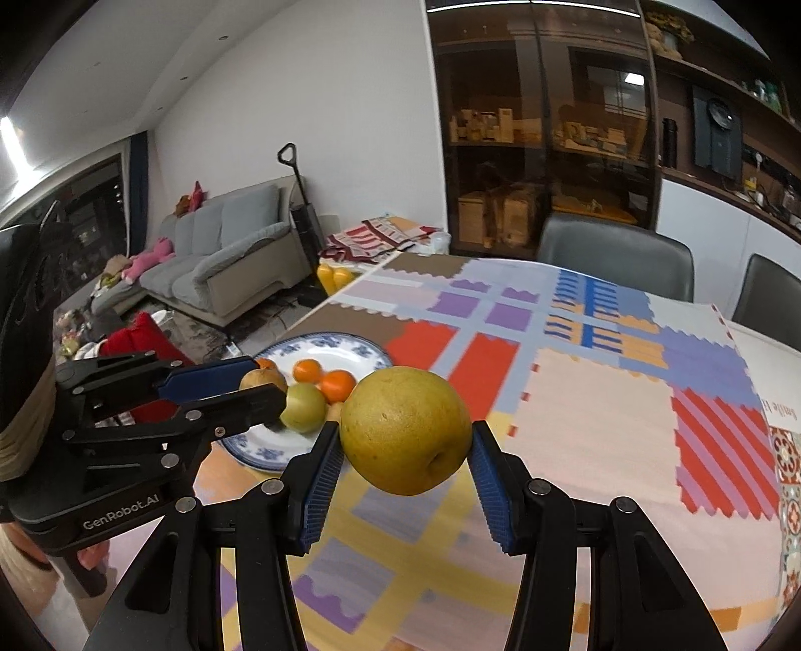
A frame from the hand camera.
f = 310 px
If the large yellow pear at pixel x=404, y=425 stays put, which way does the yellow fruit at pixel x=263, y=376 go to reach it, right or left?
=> right
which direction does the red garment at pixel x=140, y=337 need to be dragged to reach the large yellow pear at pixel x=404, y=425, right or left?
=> right
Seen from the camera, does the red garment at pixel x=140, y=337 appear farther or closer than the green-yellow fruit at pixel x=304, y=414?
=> farther
